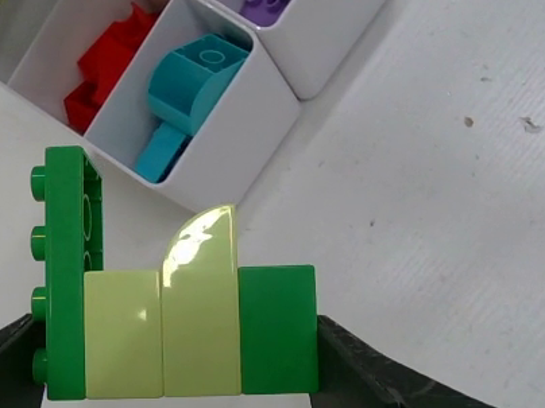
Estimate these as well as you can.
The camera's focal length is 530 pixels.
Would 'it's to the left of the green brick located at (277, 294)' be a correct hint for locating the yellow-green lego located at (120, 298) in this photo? yes
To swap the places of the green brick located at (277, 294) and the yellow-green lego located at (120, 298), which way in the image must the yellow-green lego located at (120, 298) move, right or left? right
